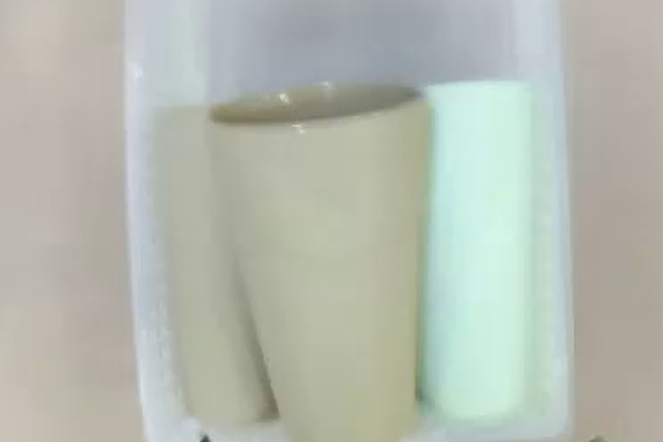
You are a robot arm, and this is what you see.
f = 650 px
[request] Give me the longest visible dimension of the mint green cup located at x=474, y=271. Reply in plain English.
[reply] Around 15.9 cm, longest side.
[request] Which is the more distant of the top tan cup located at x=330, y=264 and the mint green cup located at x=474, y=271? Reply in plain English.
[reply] The mint green cup is more distant.
